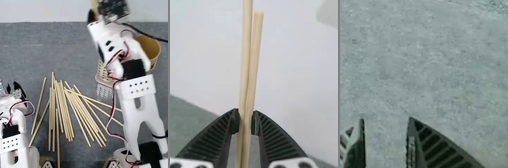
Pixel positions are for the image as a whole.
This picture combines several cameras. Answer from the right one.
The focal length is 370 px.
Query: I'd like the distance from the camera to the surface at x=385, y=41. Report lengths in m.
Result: ~0.292 meters.
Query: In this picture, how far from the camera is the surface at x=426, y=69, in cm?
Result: ~27.9 centimeters.
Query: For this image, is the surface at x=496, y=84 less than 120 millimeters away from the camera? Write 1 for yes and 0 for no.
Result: 0
